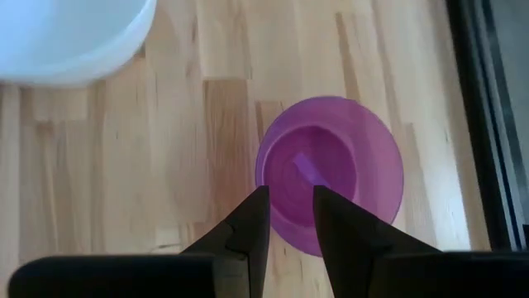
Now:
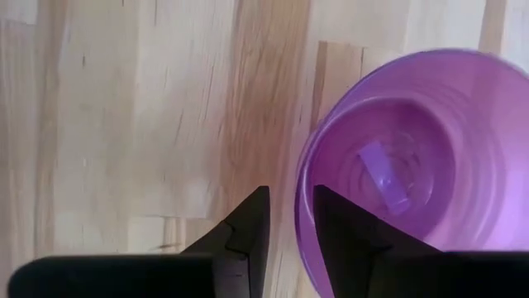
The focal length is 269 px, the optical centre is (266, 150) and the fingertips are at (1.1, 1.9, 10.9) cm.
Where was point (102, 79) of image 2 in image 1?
[129, 143]
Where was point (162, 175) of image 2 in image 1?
[173, 197]
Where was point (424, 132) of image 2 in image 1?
[328, 143]
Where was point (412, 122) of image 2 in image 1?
[319, 138]
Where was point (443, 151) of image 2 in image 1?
[343, 152]
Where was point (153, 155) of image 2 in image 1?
[165, 185]
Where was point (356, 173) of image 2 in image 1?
[293, 173]
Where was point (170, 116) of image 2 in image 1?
[173, 160]
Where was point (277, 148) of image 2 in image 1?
[242, 168]
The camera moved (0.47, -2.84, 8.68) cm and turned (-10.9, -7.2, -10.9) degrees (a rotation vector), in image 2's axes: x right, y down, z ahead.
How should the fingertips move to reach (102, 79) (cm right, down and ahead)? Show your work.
Same point in image 1: (129, 143)
Lens distortion: small
Corrected for the turn = (129, 143) rotated by (10.9, 7.2, 10.9) degrees = (174, 71)
Parallax in x = 174 − 102 = 72 px
Pixels from centre = 174 − 266 = -92 px
Depth = (focal length × move right − pixels from centre × move ahead) ÷ parallax = (269 × 0.47 − (-92) × 8.68) ÷ 72 = (126.43 − (-798.56)) ÷ 72 = 924.99 ÷ 72 = 12.8 cm
Right of the camera = (x − centre x) × depth ÷ focal length = (102 − 266) × 12.8 ÷ 269 = -7.8 cm
Down from the camera = (y − centre y) × depth ÷ focal length = (79 − 150) × 12.8 ÷ 269 = -3.4 cm
Offset = (right, down, depth) − fingertips = (-7.8, -3.4, 12.8) − (1.1, 1.9, 10.9) = (-8.9, -5.3, 1.9) cm
Would closing now pinch that exact spot? no
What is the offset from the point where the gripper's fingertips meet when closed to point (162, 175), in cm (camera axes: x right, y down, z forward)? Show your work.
Same point in image 1: (173, 197)
Lens distortion: small
Corrected for the turn = (173, 197) rotated by (10.9, 7.2, 10.9) degrees = (208, 130)
Parallax in x = 208 − 162 = 46 px
Pixels from centre = 208 − 266 = -58 px
Depth = (focal length × move right − pixels from centre × move ahead) ÷ parallax = (269 × 0.47 − (-58) × 8.68) ÷ 46 = (126.43 − (-503.44)) ÷ 46 = 629.87 ÷ 46 = 13.7 cm
Right of the camera = (x − centre x) × depth ÷ focal length = (162 − 266) × 13.7 ÷ 269 = -5.3 cm
Down from the camera = (y − centre y) × depth ÷ focal length = (175 − 150) × 13.7 ÷ 269 = 1.3 cm
Offset = (right, down, depth) − fingertips = (-5.3, 1.3, 13.7) − (1.1, 1.9, 10.9) = (-6.4, -0.6, 2.8) cm
Would closing now pinch that exact spot? no
